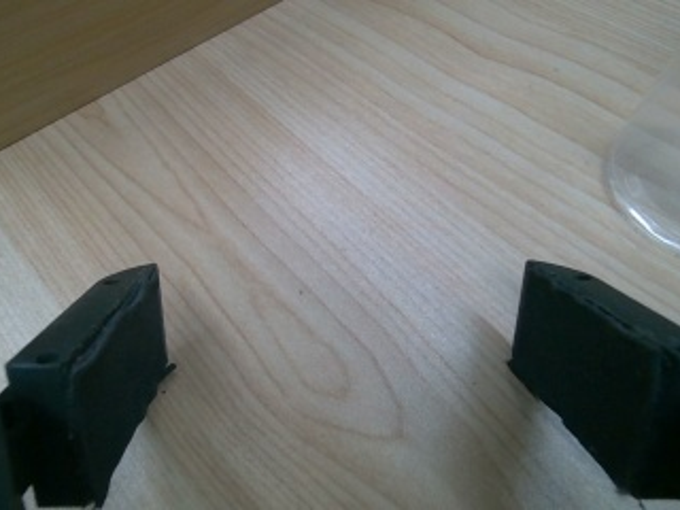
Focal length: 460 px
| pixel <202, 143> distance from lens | 0.128 m |
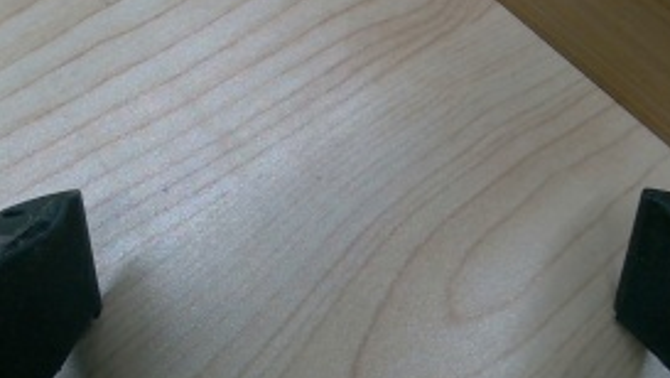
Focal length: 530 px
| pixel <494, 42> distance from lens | 0.120 m |
